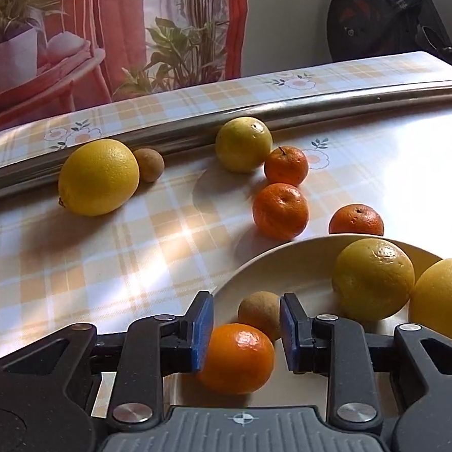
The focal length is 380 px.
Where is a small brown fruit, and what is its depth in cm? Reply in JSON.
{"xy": [150, 161], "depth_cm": 29.5}
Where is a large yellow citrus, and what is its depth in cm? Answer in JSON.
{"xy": [99, 175], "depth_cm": 25.1}
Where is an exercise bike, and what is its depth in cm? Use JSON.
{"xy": [382, 10], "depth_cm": 106.6}
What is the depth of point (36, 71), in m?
0.535
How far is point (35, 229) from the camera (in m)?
0.265
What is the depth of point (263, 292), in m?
0.203
